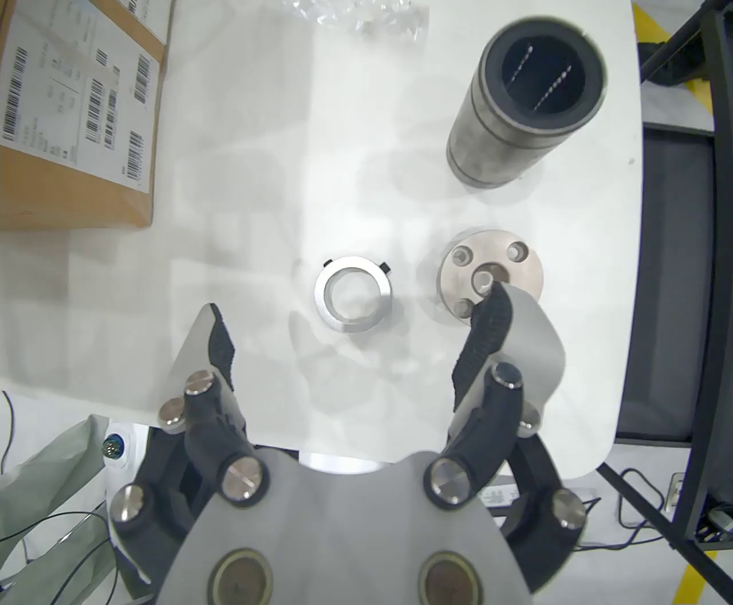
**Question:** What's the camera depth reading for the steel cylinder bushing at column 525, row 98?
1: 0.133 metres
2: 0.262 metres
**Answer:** 1

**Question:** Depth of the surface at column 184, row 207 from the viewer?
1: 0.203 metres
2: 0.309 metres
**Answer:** 1

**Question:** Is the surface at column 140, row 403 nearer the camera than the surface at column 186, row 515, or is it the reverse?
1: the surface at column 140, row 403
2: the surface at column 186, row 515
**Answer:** 2

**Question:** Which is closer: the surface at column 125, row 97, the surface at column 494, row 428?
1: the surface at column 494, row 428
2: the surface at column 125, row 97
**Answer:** 1

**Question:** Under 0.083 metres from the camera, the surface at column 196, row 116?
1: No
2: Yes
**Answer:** 1

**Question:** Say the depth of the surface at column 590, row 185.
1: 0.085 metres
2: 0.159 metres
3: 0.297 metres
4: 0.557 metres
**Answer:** 2

